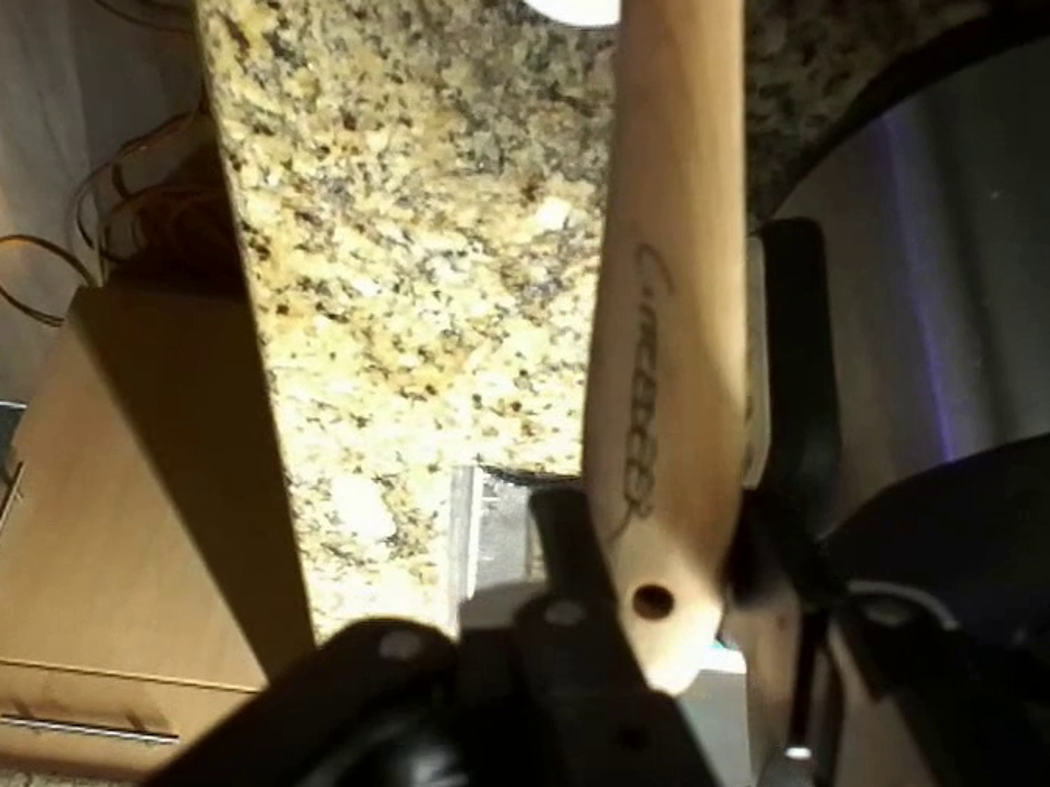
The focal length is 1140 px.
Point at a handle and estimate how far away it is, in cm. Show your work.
Location: (667, 351)
Edge pixels: (597, 288), (745, 296)
Size in pixels = √((745 − 597)² + (296 − 288)²) = 148 px
Actual size ≈ 2.1 cm
Distance from the camera = focal length × actual size / size in pixels = 1140 × 2.1 / 148 = 16.2 cm
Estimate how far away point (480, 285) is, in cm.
49.4
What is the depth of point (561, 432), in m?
0.58
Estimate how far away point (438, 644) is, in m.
0.12
